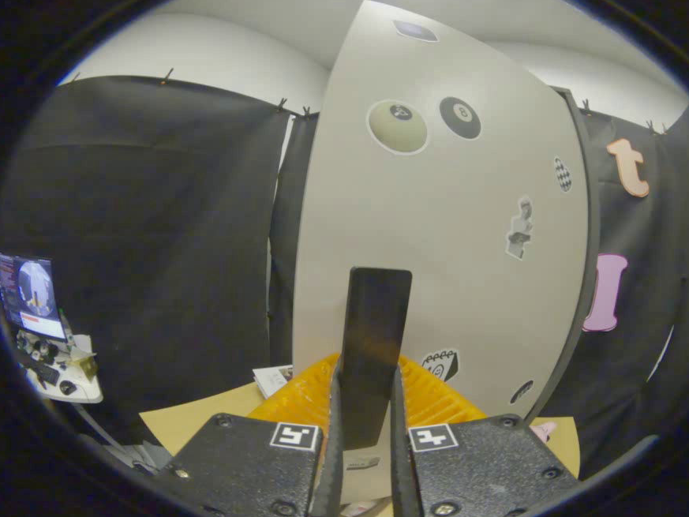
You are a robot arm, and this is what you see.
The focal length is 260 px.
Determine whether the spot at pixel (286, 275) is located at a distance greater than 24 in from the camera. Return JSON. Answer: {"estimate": true}
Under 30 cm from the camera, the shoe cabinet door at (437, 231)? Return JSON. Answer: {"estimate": true}
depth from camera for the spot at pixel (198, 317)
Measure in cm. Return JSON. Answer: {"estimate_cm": 99.5}
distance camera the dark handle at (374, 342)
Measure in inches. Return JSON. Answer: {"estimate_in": 4.5}
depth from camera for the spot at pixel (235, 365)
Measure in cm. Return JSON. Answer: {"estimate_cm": 111.1}
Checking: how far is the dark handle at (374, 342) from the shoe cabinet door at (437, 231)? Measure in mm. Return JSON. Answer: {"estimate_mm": 85}
